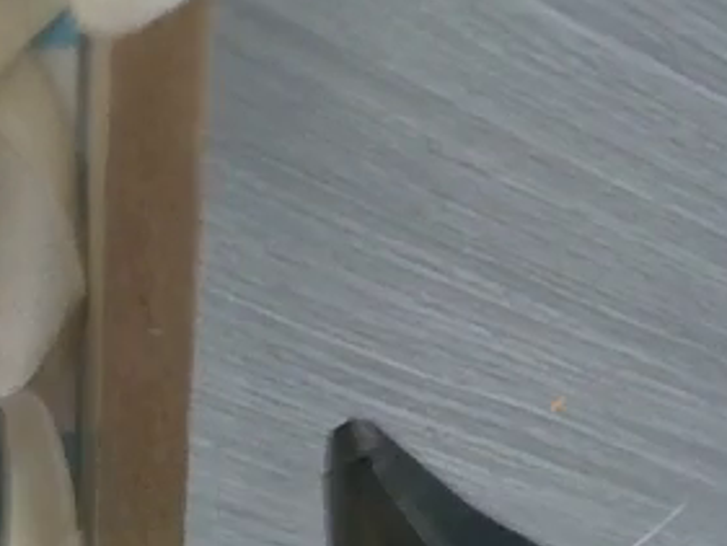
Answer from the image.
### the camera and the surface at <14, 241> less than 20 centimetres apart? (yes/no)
yes

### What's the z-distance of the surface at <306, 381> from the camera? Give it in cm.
around 28.7 centimetres

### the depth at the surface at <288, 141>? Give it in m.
around 0.270 metres

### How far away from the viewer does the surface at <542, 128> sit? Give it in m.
around 0.295 metres

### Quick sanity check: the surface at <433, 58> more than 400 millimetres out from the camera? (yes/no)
no

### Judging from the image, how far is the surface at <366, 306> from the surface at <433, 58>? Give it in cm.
around 6.3 centimetres

